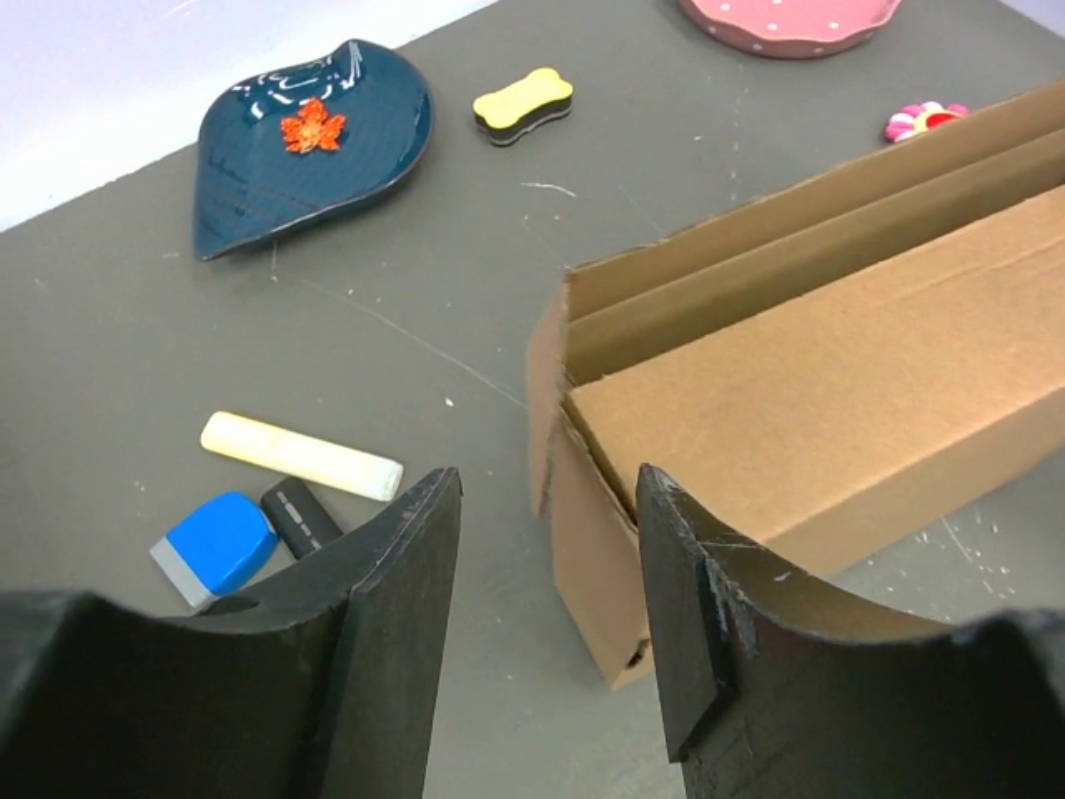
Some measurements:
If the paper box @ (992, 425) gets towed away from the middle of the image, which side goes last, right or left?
Left
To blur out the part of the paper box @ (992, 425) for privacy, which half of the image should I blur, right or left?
Right
